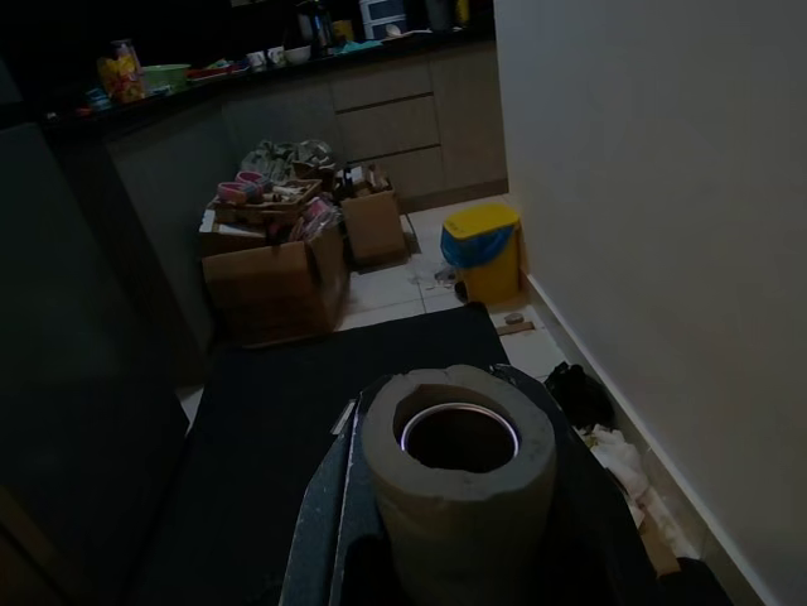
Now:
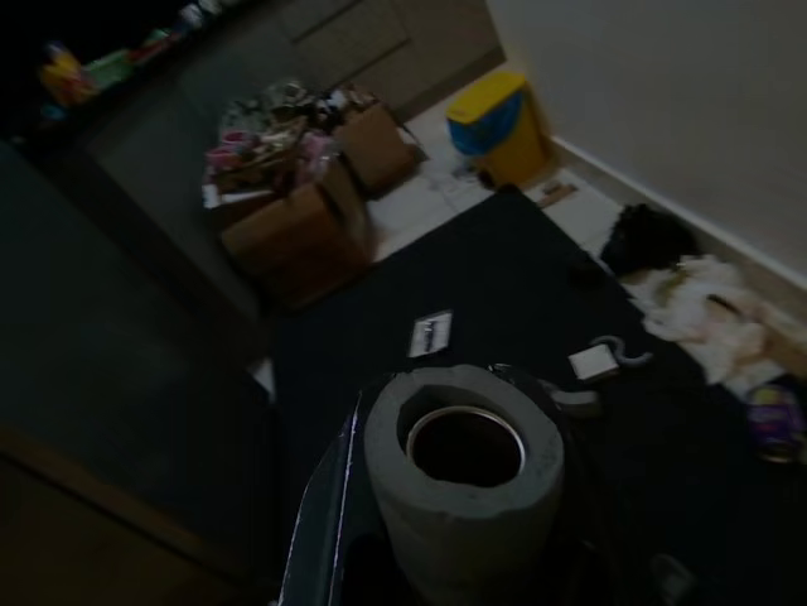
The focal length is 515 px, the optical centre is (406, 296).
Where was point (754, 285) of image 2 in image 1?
[648, 472]
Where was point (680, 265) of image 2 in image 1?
[592, 432]
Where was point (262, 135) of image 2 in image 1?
[276, 184]
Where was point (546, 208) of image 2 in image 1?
[503, 336]
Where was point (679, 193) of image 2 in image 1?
[610, 366]
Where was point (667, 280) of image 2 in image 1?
hidden
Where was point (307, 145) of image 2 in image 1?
[310, 207]
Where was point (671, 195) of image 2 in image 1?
[604, 365]
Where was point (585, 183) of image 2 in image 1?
[543, 326]
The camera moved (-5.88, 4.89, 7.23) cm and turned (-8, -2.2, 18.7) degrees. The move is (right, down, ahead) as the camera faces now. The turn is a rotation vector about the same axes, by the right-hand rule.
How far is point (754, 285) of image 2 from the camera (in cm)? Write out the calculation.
Match in image 1: (648, 472)
Lens distortion: small
With the camera's turn undone = (648, 472) rotated by (8, 2.2, -18.7) degrees = (698, 311)
Parallax in x = 698 - 754 = -56 px
Pixels from centre = 698 - 406 = 292 px
Depth = (focal length * move right - pixels from centre * move ahead) / parallax = (515 * (-5.88) - 292 * 7.23) / (-56) = (-3028.2 - 2111.16) / (-56) = -5139.36 / (-56) = 91.8 cm
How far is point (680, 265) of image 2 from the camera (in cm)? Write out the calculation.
Match in image 1: (592, 432)
Lens distortion: small
With the camera's turn undone = (592, 432) rotated by (8, 2.2, -18.7) degrees = (633, 291)
Parallax in x = 633 - 680 = -47 px
Pixels from centre = 633 - 406 = 227 px
Depth = (focal length * move right - pixels from centre * move ahead) / parallax = (515 * (-5.88) - 227 * 7.23) / (-47) = (-3028.2 - 1641.21) / (-47) = -4669.41 / (-47) = 99.3 cm
